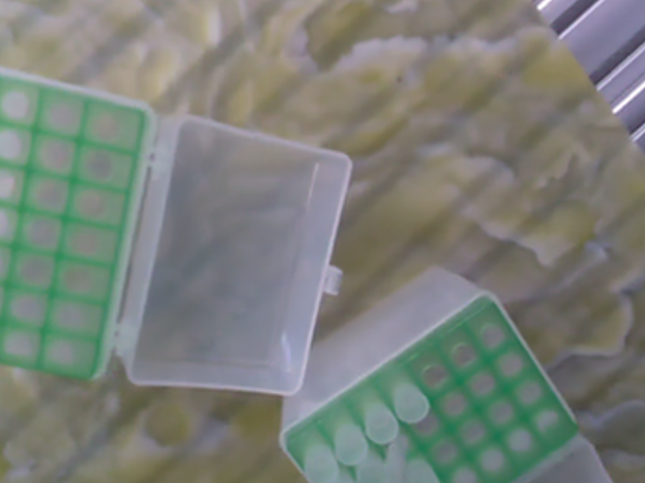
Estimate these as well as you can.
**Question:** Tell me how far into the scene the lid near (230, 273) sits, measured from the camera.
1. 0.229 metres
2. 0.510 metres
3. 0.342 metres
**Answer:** 2

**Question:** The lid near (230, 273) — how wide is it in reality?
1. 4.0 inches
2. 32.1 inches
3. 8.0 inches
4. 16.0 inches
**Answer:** 1

